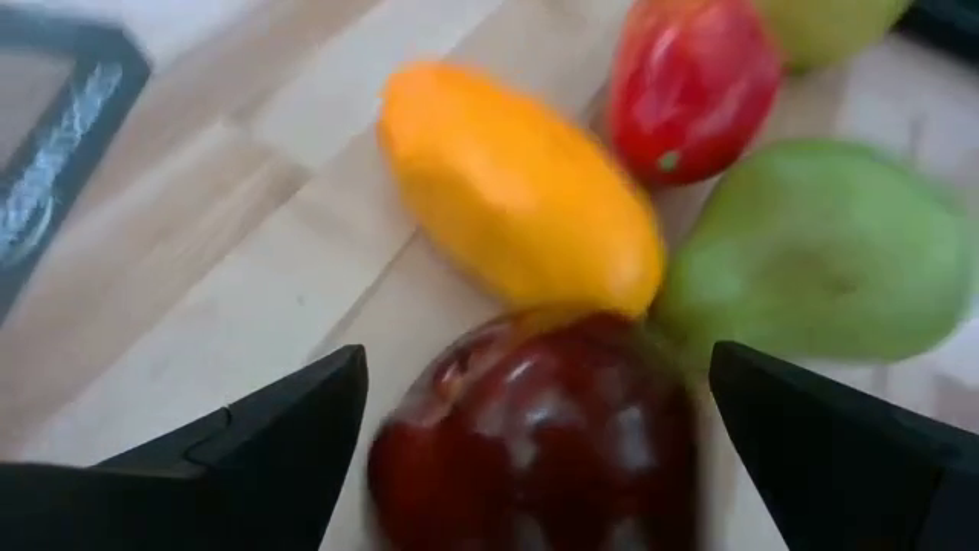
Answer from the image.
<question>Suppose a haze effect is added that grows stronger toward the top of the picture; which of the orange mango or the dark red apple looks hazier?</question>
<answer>the orange mango</answer>
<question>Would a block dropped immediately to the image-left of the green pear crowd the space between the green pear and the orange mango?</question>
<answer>yes</answer>
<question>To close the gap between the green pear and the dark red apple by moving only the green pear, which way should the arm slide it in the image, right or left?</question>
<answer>left</answer>
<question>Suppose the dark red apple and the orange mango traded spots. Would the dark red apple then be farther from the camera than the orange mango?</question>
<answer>yes</answer>
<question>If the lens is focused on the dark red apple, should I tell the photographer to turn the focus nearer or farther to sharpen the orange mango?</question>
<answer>farther</answer>
